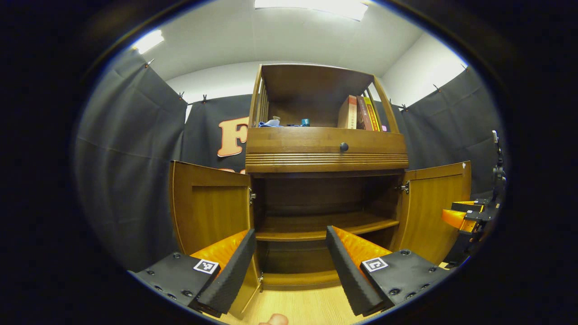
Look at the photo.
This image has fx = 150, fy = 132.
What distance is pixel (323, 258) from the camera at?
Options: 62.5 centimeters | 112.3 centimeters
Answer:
62.5 centimeters
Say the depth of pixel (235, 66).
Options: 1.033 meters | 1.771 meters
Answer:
1.771 meters
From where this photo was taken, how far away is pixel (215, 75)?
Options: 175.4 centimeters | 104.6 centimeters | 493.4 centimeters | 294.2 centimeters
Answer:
175.4 centimeters
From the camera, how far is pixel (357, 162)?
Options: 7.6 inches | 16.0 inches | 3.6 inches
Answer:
16.0 inches
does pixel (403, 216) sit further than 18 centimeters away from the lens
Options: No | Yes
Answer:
Yes
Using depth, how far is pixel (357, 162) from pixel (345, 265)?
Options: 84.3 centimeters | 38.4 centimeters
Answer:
38.4 centimeters
